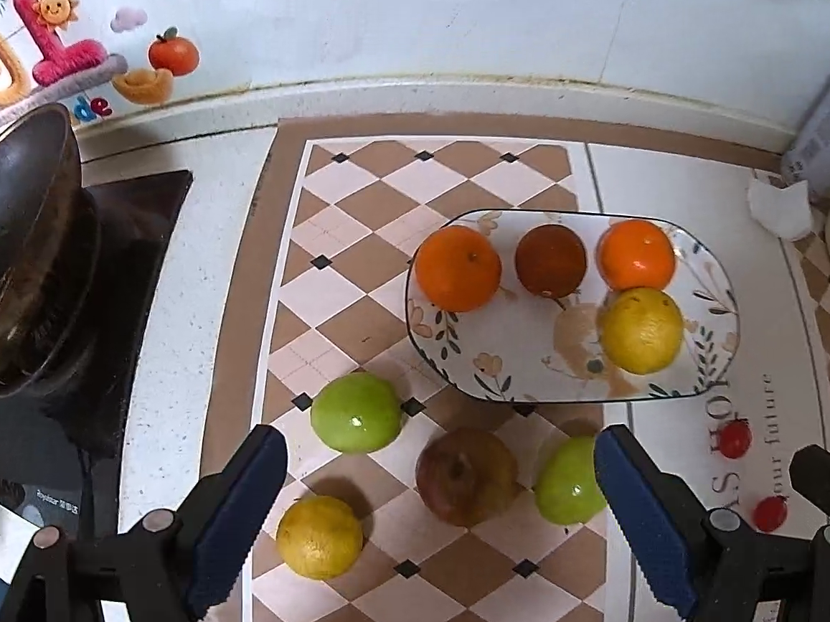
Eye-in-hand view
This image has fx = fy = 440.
The orange at x=455, y=263 — how wide is it in reality? A rough figure will do.
Answer: 0.06 meters
I'm about to grab the larger green fruit at x=356, y=415. How wide is it? A rough figure will do.
Answer: 0.06 meters
how far away is the orange at x=455, y=263 from the camera in this shot
A rough figure will do.
Answer: 0.30 meters
